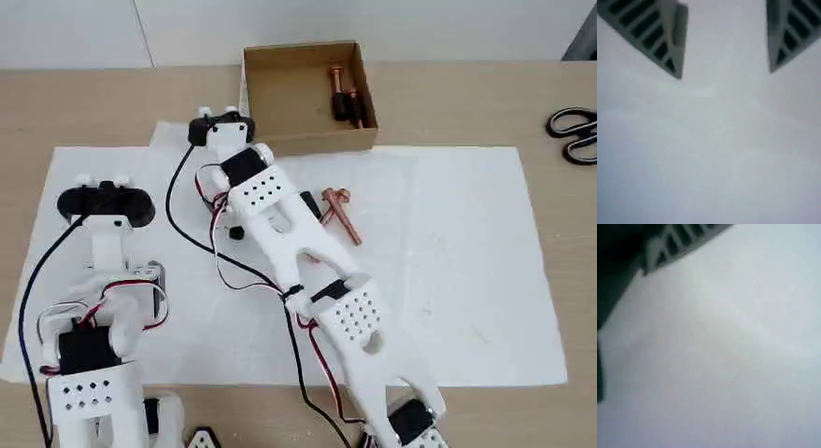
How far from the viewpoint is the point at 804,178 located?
20.9cm

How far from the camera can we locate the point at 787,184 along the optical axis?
0.208 metres

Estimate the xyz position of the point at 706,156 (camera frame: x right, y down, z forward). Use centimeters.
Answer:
(-0.2, 4.2, 20.5)

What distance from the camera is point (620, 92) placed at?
0.668 ft

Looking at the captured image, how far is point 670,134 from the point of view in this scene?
8.04 inches

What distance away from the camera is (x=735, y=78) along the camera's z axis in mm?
210

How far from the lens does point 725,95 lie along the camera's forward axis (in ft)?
0.686

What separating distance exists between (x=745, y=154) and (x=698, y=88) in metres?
0.078

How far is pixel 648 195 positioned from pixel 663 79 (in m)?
0.112

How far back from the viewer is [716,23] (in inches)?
8.34

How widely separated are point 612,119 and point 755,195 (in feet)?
0.510

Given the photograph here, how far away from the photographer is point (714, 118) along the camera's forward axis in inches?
8.16

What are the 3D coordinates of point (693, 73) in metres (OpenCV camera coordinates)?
(-0.015, -0.039, 0.209)

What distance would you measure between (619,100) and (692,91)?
0.236ft

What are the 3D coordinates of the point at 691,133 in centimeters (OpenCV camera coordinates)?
(-1.7, 2.1, 20.5)

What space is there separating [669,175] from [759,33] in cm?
16.4

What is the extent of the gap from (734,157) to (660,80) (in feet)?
0.339

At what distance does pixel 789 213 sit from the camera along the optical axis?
0.679ft
